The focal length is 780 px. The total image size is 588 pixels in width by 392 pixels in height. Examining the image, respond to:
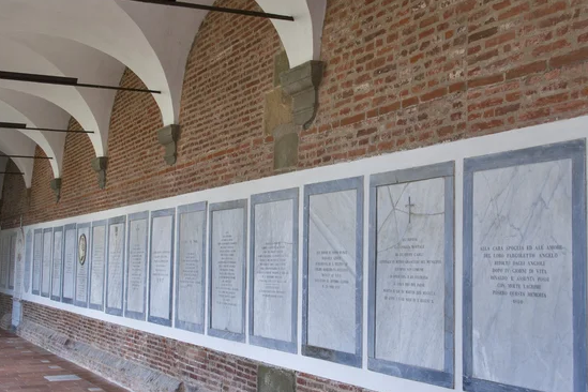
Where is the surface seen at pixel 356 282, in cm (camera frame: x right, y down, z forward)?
(43, 60, 539)

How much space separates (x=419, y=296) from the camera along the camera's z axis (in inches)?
188

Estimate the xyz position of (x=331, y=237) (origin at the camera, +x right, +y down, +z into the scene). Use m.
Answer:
(0.27, 0.30, 5.70)

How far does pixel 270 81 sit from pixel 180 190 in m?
2.37

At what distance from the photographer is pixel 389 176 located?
5.12 m

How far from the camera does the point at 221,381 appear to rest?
24.5 ft

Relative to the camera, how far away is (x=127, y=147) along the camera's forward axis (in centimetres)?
1071

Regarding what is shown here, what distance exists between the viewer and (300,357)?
19.8 feet

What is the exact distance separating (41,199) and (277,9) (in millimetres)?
10995

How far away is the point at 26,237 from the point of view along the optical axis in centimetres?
1692

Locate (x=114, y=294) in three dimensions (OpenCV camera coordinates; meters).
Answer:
(-2.49, 1.35, 10.79)

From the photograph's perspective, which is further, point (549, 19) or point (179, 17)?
point (179, 17)

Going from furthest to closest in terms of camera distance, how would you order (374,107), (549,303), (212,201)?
(212,201) → (374,107) → (549,303)

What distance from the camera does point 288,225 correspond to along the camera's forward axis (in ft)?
20.7

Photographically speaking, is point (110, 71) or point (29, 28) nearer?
point (29, 28)

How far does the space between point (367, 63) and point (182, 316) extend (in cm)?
402

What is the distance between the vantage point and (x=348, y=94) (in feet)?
18.8

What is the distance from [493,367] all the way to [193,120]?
515 centimetres

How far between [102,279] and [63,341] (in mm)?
2478

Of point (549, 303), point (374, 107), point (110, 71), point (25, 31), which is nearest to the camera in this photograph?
point (549, 303)

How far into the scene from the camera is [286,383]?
622cm

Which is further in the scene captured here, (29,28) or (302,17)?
(29,28)

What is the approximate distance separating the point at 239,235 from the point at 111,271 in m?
4.35
